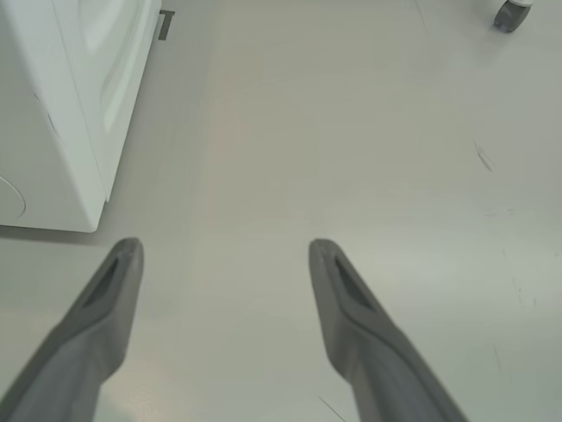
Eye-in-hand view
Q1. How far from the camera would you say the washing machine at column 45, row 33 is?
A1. 10.3 inches

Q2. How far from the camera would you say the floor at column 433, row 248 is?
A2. 20.2 inches

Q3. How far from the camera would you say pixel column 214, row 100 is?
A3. 24.1 inches

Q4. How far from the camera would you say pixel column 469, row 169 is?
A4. 23.8 inches

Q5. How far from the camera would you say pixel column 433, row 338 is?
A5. 17.6 inches

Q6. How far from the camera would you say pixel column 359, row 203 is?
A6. 21.2 inches

